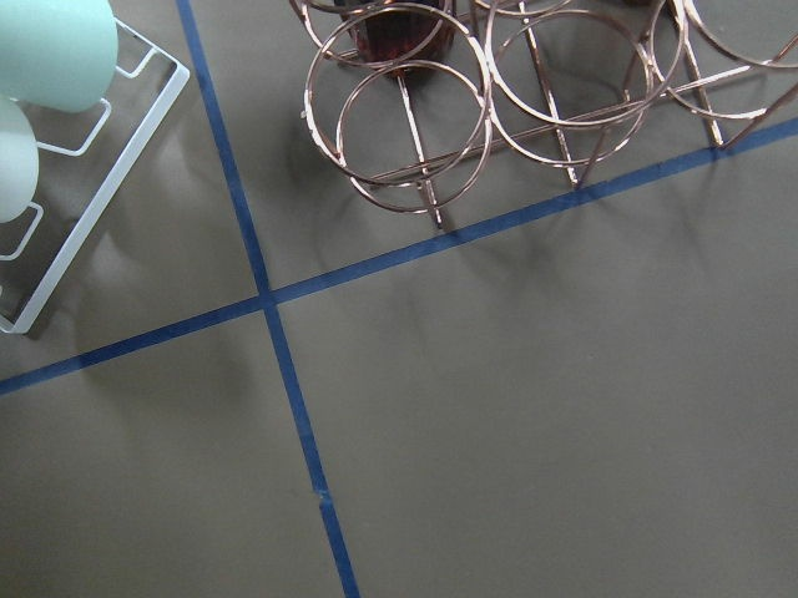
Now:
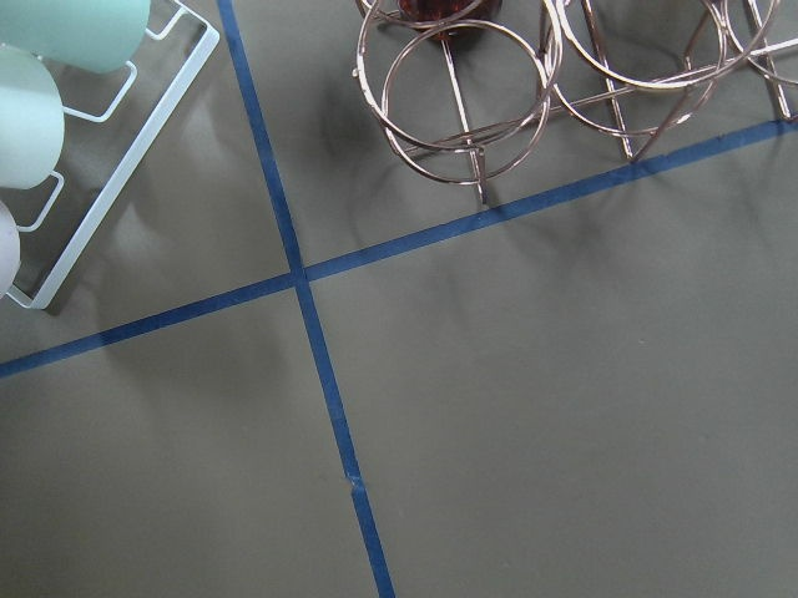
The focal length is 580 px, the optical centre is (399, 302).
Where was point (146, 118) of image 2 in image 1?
[120, 152]
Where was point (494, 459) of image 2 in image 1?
[453, 471]
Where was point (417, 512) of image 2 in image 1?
[381, 523]
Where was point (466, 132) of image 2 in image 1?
[421, 162]
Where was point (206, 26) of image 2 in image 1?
[176, 65]
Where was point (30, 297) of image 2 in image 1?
[11, 322]
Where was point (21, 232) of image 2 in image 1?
[2, 261]
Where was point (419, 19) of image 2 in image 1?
[372, 58]
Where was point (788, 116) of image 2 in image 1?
[721, 143]
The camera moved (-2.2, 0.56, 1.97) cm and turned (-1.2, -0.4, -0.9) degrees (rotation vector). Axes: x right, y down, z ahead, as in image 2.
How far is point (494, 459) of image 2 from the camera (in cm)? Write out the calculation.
In image 1: (453, 471)
Lens distortion: small
Corrected for the turn = (453, 471) rotated by (1.2, 0.4, 0.9) degrees = (454, 459)
Shift in x = 454 - 494 = -40 px
Pixels from centre = 454 - 399 = 55 px
Depth = (focal length × move right - pixels from centre × move ahead) / shift = (580 × (-2.2) - 55 × 1.97) / (-40) = (-1276 - 108.35) / (-40) = -1384.35 / (-40) = 34.6 cm
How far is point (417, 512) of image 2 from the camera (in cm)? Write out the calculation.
In image 1: (381, 523)
Lens distortion: small
Corrected for the turn = (381, 523) rotated by (1.2, 0.4, 0.9) degrees = (382, 509)
Shift in x = 382 - 417 = -35 px
Pixels from centre = 382 - 399 = -17 px
Depth = (focal length × move right - pixels from centre × move ahead) / shift = (580 × (-2.2) - (-17) × 1.97) / (-35) = (-1276 - (-33.49)) / (-35) = -1242.51 / (-35) = 35.5 cm
